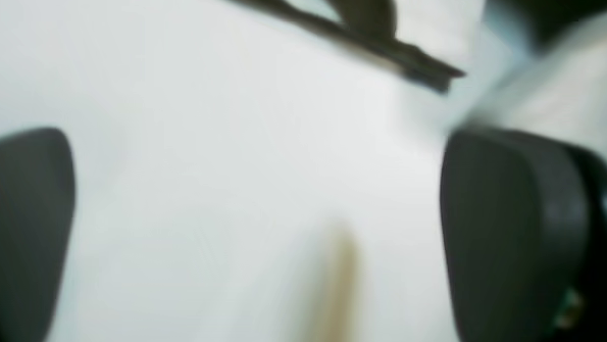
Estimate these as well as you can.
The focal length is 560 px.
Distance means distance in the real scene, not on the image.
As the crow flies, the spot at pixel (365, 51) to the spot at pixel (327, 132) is 2 centimeters.
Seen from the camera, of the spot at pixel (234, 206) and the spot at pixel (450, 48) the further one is the spot at pixel (450, 48).
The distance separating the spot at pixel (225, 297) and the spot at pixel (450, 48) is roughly 9 centimeters.
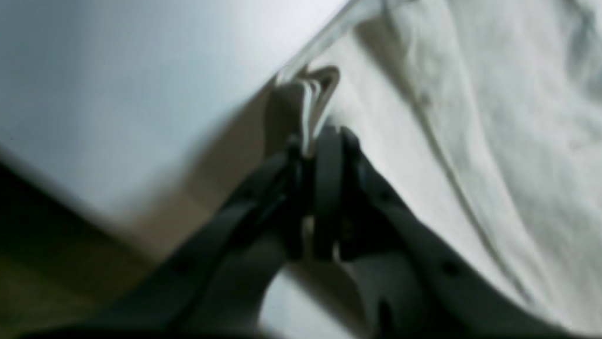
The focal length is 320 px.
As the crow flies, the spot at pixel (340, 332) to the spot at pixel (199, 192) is 11 centimeters.
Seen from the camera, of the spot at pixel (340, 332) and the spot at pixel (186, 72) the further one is the spot at pixel (340, 332).
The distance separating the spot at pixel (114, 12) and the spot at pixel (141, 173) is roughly 6 centimeters.
